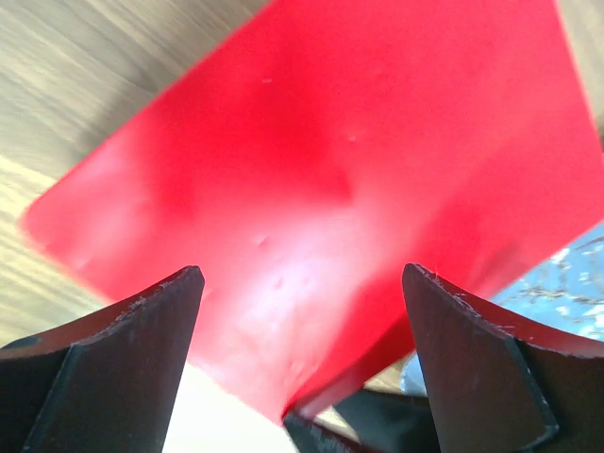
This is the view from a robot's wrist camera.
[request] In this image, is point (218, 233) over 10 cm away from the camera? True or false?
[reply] True
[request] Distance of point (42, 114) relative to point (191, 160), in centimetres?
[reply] 10.5 cm
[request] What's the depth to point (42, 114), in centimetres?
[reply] 20.5 cm
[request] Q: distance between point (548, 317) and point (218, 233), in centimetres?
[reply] 30.8 cm
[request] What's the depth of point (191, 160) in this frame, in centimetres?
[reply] 17.0 cm
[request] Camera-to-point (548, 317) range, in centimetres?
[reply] 32.7 cm
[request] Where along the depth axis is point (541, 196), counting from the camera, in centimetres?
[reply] 20.1 cm
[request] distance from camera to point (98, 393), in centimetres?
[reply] 7.7 cm
